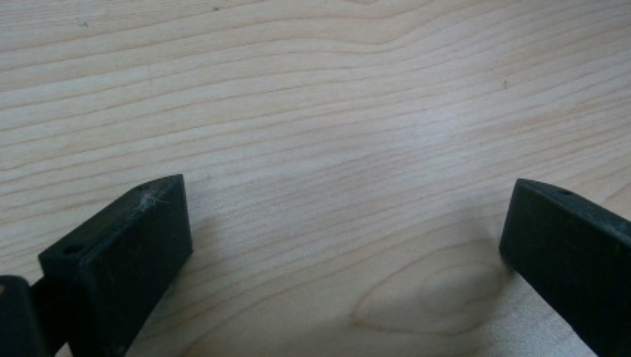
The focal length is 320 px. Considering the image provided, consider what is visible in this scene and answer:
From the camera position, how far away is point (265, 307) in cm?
9.0

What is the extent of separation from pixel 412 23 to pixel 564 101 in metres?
0.07

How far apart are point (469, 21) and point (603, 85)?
57mm

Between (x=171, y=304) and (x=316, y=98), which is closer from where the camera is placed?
(x=171, y=304)

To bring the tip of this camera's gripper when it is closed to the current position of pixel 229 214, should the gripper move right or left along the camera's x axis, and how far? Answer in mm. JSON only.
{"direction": "left", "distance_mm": 37}

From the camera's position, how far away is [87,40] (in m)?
0.13

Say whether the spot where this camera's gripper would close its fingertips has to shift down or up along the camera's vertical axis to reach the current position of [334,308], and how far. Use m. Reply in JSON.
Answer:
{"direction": "down", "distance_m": 0.029}

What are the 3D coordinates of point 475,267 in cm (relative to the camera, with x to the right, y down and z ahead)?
(4.7, 2.6, 9.5)

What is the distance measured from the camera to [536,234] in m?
0.07

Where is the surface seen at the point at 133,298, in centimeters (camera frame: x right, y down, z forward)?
(-3.7, 2.4, 6.4)

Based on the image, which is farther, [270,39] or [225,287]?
[270,39]

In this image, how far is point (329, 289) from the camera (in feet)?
0.30

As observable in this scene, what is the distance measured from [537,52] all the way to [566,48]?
13 millimetres

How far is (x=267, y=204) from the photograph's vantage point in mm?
103

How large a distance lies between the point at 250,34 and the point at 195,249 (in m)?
0.09

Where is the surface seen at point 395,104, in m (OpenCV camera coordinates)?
(0.029, -0.027, 0.119)

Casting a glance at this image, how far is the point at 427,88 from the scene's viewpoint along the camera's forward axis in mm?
123

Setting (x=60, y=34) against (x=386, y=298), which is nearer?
(x=386, y=298)

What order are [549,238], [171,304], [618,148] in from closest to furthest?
[549,238]
[171,304]
[618,148]

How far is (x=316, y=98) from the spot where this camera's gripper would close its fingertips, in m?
0.04

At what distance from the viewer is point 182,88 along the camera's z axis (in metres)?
0.12

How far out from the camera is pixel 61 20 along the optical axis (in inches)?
5.35

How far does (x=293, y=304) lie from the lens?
9.1 cm

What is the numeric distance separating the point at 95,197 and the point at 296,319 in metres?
0.07

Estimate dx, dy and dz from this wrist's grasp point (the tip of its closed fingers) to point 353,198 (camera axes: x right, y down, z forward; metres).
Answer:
(0.003, -0.001, -0.010)

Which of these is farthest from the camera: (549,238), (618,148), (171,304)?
(618,148)

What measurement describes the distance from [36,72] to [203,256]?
10.3cm
